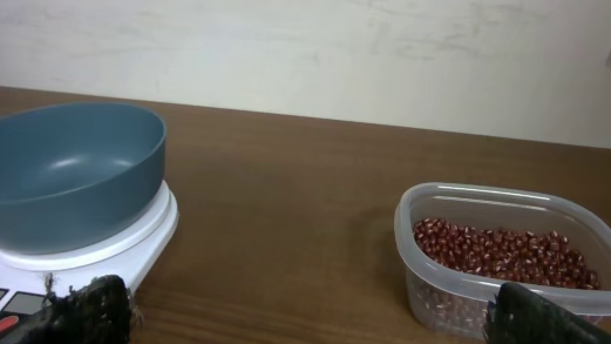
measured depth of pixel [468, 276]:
23.7 centimeters
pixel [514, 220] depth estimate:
32.3 centimeters
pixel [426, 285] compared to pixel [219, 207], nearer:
pixel [426, 285]
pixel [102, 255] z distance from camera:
30.0 centimeters
